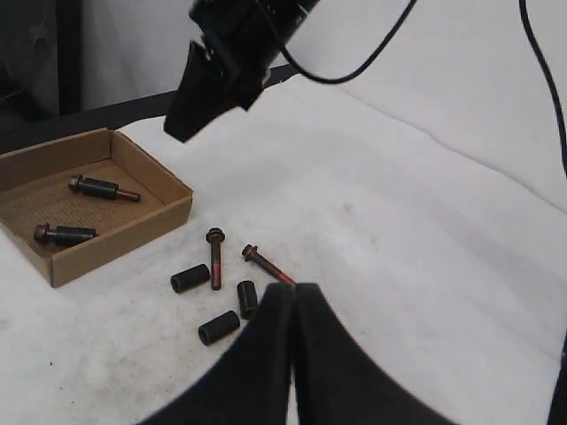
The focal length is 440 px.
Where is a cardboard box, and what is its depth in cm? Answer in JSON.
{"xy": [36, 197], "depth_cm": 47.0}
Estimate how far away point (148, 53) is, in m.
1.220
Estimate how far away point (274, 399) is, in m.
0.066
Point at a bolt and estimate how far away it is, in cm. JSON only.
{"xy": [215, 236], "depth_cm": 47.4}
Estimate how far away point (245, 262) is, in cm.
47.1
